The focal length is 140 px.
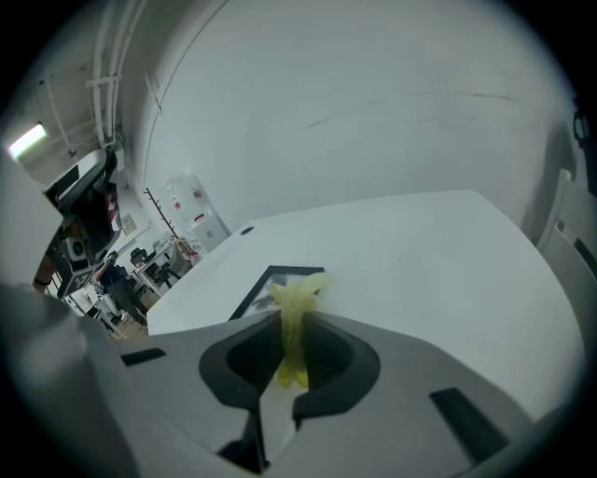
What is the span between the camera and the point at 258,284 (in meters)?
0.24

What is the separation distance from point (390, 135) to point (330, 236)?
513 millimetres

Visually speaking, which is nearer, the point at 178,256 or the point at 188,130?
the point at 188,130

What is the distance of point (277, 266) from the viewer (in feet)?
0.87

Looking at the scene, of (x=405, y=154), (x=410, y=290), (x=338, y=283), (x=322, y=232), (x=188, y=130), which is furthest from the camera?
(x=188, y=130)

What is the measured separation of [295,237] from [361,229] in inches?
6.45

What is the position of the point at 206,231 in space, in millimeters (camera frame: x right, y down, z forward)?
(-842, -71, 1178)

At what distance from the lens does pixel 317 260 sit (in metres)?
0.26

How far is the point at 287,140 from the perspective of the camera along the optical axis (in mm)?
611

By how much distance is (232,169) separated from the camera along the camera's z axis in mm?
857

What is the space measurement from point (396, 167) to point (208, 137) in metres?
1.16

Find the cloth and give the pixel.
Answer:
(295, 314)

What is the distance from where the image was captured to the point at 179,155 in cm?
99.7

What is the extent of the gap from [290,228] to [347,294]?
0.29m

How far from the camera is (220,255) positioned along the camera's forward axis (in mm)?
459

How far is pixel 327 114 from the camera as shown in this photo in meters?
0.47

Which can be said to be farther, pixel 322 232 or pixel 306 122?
pixel 306 122

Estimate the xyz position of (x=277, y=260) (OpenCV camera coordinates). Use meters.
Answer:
(-0.043, 0.047, 0.307)
